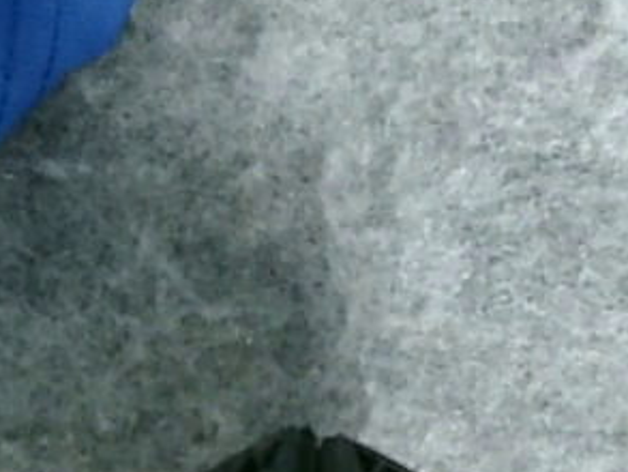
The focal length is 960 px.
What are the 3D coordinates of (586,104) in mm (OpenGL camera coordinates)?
(39, 19, -138)

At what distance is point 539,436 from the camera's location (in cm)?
13.4

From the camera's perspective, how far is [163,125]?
0.15 metres

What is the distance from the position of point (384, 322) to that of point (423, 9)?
0.05m

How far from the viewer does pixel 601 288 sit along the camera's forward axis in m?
0.14

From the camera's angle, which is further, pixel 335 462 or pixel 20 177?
pixel 20 177

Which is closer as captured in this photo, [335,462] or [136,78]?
[335,462]

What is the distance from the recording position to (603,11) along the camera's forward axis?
0.457 feet

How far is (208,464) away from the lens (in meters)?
0.14

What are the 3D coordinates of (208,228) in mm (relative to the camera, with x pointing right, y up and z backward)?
(-15, 1, -145)

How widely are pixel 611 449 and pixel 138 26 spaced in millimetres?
93

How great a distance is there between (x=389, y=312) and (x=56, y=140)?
0.06 metres

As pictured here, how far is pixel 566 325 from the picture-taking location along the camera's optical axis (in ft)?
0.44

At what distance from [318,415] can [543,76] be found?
0.06m

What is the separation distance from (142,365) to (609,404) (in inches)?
2.66

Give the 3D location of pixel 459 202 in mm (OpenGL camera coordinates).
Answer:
(21, 5, -139)

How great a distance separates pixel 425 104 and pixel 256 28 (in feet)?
0.09

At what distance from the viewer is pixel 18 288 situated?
148 mm

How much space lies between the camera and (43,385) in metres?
0.15

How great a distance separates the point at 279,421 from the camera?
0.459ft

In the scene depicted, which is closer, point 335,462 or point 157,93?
point 335,462
